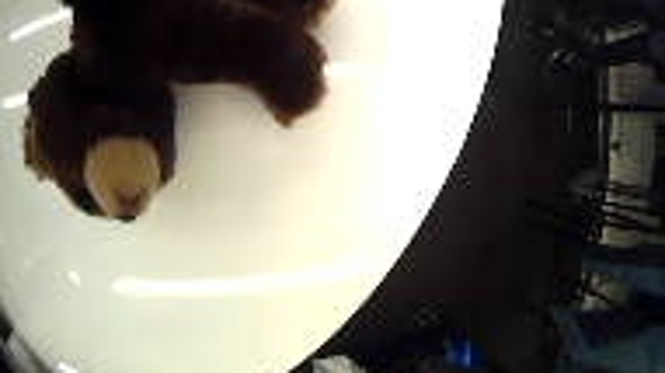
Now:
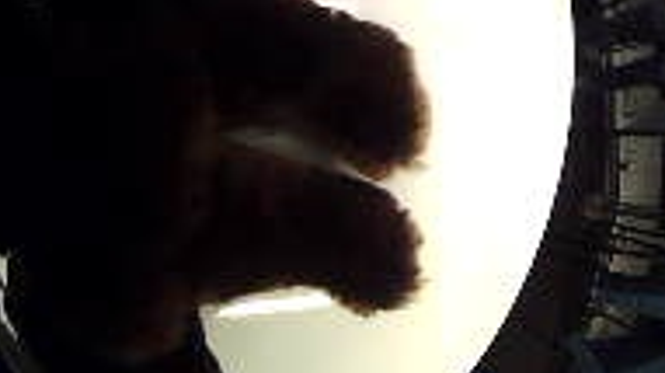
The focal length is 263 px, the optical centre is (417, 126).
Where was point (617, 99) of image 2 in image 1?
[611, 77]
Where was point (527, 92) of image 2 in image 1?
[450, 1]
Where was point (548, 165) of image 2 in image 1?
[473, 63]
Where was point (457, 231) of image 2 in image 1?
[380, 96]
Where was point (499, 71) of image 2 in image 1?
out of view
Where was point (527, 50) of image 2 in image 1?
out of view
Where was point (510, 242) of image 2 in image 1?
[433, 119]
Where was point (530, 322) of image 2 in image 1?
[520, 294]
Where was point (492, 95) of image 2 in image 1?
out of view
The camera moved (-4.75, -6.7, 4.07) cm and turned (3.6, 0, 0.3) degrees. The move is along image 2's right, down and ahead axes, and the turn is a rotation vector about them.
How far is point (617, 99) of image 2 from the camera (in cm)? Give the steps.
Same point in image 1: (611, 77)
Lens distortion: too large to triangulate
Depth ≈ 188.9 cm
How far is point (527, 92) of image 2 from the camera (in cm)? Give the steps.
Same point in image 1: (450, 1)
Lens distortion: too large to triangulate
Depth ≈ 16.8 cm
